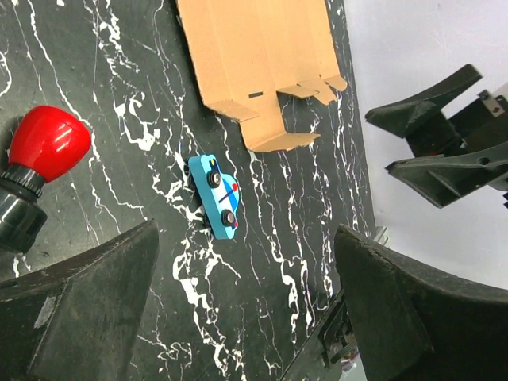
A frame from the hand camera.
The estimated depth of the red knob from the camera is 16.3 cm.
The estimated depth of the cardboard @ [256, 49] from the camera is 36.7 cm.
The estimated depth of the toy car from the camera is 27.2 cm.
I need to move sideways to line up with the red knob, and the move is 10.2 cm left.
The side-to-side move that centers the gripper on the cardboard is 1.0 cm right.
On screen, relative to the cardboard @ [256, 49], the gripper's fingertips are lower.
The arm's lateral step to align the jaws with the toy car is 2.5 cm left.
